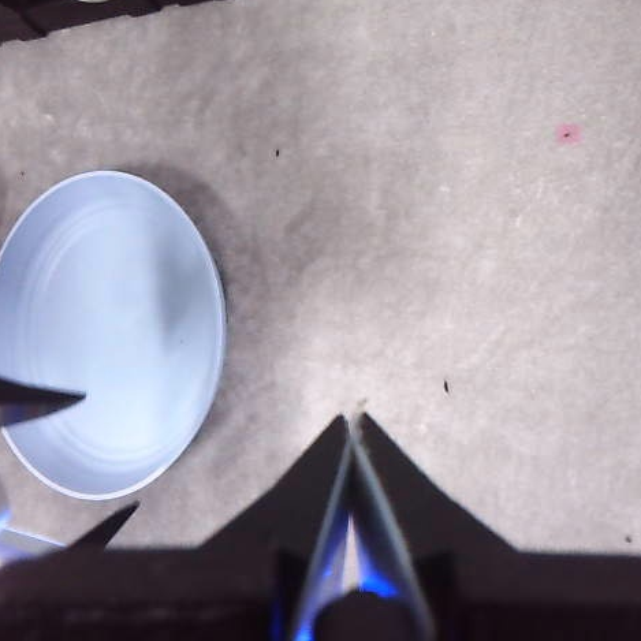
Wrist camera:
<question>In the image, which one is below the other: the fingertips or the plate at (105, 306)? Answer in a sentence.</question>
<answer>In the image, the fingertips are below the plate at (105, 306).</answer>
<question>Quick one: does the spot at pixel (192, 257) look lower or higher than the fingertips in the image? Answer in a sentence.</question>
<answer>The spot at pixel (192, 257) is higher in the image.</answer>
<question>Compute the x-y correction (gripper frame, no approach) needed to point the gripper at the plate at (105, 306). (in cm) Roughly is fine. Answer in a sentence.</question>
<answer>To line the gripper up with the plate at (105, 306) in its own frame, it should move 16 centimetres to the left and 7 centimetres down.</answer>
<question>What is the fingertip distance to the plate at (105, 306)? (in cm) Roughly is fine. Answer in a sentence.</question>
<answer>Measured at the fingertips, my distance to the plate at (105, 306) is 32 centimetres.</answer>
